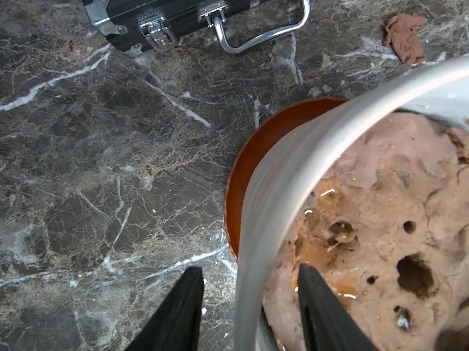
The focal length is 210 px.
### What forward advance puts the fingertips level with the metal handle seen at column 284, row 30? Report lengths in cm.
19.8

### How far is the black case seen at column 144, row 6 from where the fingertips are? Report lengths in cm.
20.4

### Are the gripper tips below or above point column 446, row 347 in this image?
above

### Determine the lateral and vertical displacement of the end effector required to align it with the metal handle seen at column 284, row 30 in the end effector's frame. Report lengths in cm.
right: 3.7; up: 9.6

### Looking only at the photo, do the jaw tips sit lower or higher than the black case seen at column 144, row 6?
lower

